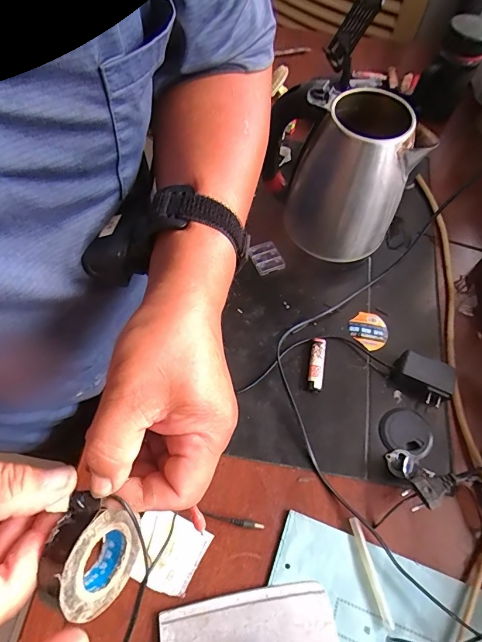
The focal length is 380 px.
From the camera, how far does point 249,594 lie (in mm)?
392

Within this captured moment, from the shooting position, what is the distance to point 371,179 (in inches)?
18.88

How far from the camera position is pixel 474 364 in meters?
0.551

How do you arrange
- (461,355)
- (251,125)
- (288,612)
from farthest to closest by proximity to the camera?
1. (461,355)
2. (288,612)
3. (251,125)

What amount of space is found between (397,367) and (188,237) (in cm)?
37.3

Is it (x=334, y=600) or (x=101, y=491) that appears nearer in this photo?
(x=101, y=491)

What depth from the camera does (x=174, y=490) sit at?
200 millimetres

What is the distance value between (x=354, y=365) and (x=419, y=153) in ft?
0.879

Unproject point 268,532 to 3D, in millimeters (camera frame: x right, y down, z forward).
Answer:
(31, 240, 427)

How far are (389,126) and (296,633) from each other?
0.570m

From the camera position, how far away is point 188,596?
15.50 inches

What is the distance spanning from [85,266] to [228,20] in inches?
7.33

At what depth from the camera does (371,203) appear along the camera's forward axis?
0.504 metres

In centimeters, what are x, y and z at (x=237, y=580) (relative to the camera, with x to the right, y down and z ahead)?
(-0.4, 27.9, 40.3)

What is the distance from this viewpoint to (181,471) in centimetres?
20.0

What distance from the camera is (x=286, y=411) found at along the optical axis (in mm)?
486

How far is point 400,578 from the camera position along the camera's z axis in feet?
1.313

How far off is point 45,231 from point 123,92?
9.6 cm

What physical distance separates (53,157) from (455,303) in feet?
1.845

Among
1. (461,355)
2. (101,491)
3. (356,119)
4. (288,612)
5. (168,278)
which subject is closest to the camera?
(101,491)

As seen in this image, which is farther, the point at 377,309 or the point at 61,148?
the point at 377,309

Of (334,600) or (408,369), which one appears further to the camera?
(408,369)

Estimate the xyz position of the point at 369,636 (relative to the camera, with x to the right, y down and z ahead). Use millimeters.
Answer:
(130, 319, 378)
